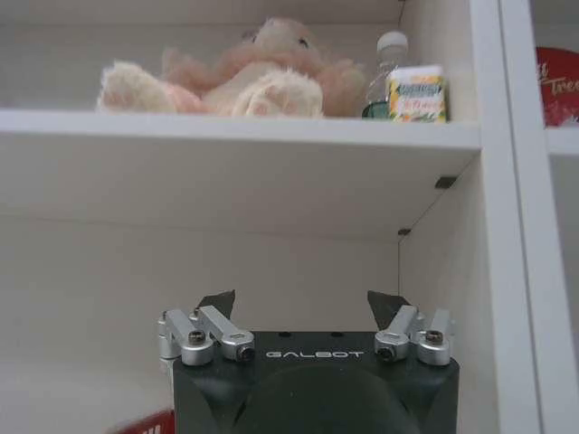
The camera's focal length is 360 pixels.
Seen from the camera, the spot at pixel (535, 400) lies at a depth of 17 centimeters.
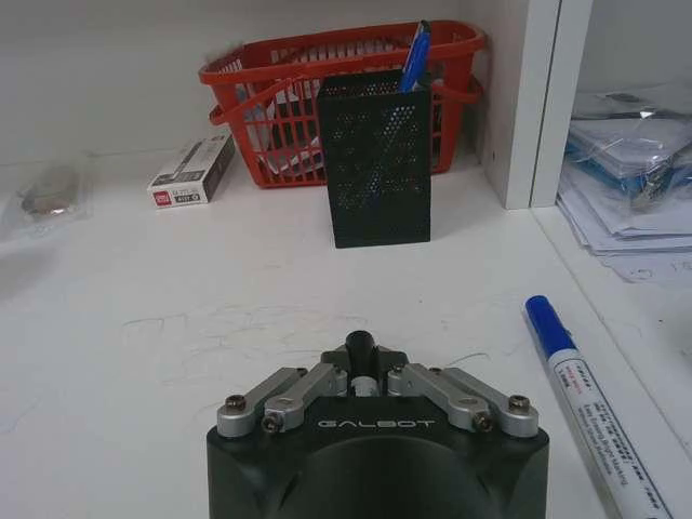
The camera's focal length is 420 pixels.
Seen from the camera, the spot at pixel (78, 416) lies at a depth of 22 centimeters.
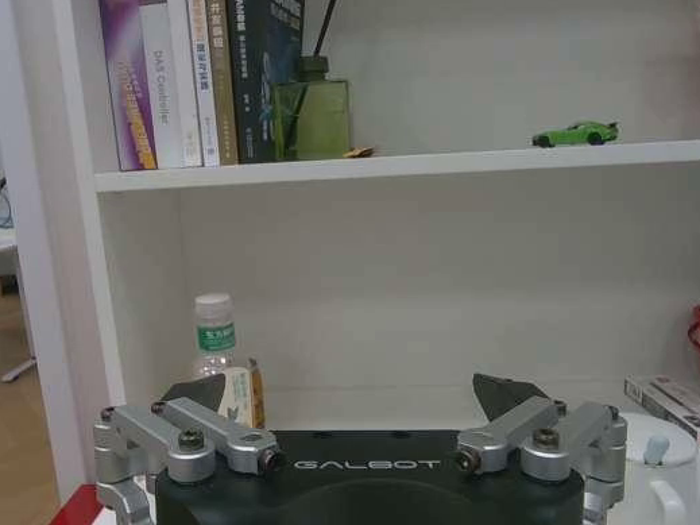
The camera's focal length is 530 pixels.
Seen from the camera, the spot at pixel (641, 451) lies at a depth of 45 centimeters.
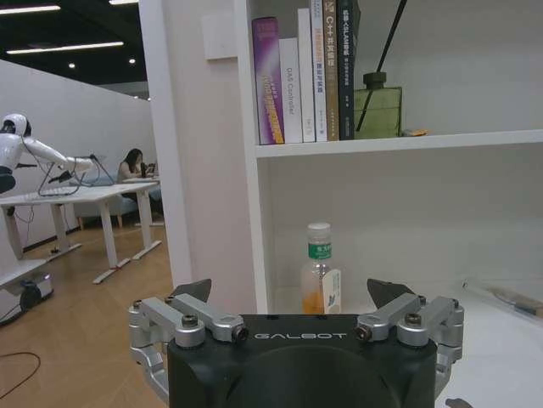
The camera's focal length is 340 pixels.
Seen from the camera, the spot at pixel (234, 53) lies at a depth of 72 centimeters.
